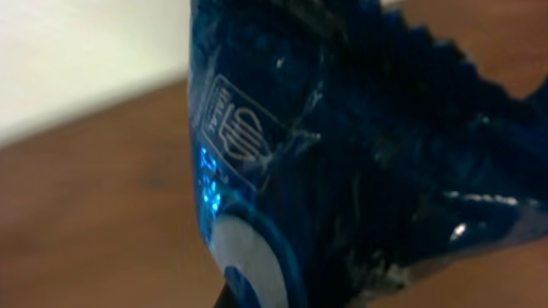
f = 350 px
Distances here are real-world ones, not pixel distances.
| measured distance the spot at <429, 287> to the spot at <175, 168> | 25cm. |
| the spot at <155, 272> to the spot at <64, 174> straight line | 13cm. |
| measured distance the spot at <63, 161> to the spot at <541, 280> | 45cm. |
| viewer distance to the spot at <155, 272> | 31cm. |
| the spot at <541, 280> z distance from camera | 30cm. |
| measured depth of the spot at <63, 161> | 34cm. |
